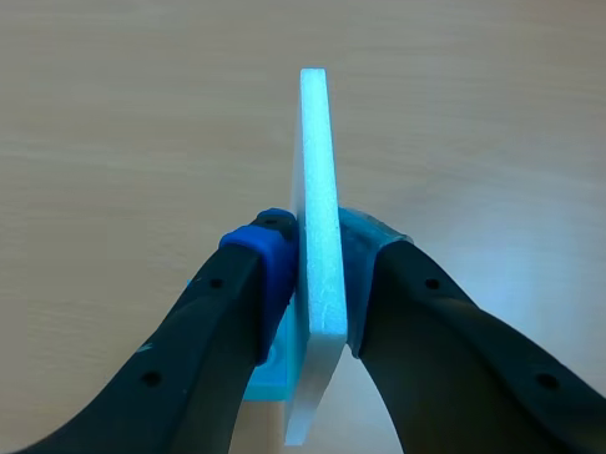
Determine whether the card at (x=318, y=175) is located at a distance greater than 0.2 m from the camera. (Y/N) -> N.
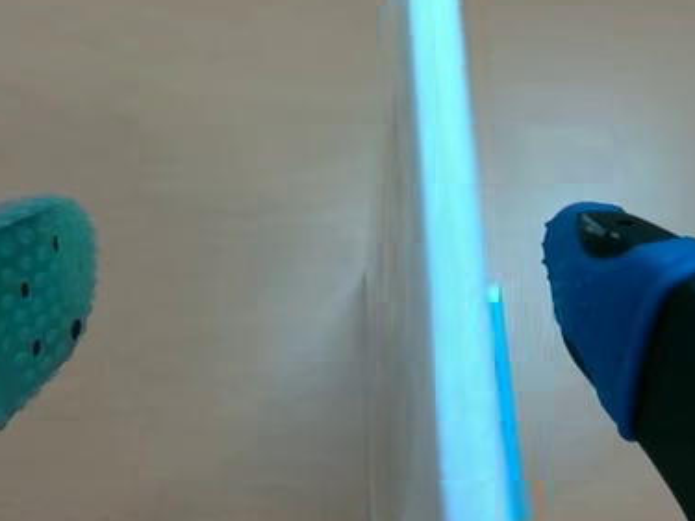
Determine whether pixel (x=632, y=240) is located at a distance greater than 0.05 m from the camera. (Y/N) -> Y.
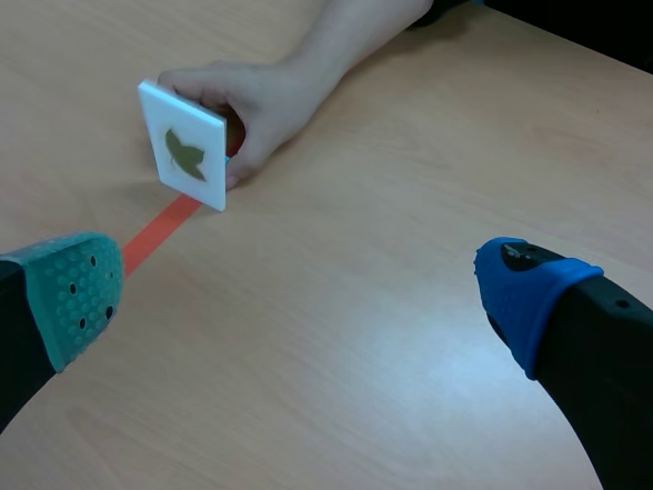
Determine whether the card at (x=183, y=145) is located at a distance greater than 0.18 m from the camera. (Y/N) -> Y.
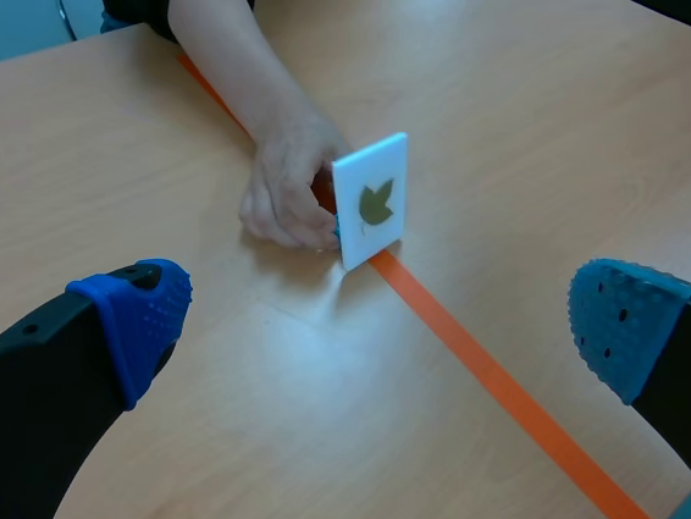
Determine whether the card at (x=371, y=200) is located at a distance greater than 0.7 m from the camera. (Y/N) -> N.
